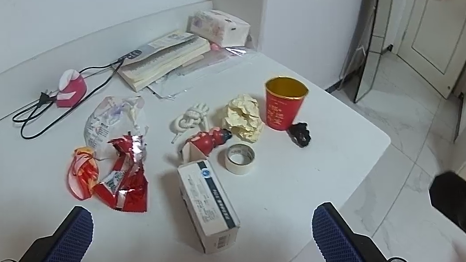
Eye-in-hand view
Q: For the red paper cup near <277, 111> to end up at the torn red wrapper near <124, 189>, does it shift right or left?
A: left
Q: If the robot picked up the white box near <223, 29>, would it need to carry it left or right to reach the torn red wrapper?
A: left
Q: If the robot picked up the tape roll, which horizontal direction would it need to carry it to reach the torn red wrapper?
A: left
Q: Which way does the white box near <223, 29> need to move relative to the camera to reach the torn red wrapper, farther or closer?
A: closer
